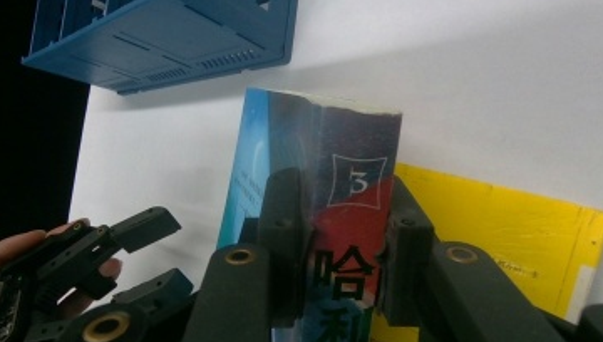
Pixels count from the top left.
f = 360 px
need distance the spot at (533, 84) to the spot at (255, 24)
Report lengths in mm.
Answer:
153 mm.
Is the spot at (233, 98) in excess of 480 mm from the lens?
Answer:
Nope.
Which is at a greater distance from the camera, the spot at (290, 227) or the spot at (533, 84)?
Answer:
The spot at (533, 84).
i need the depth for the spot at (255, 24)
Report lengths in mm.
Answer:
223 mm.
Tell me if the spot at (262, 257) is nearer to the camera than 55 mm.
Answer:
Nope.
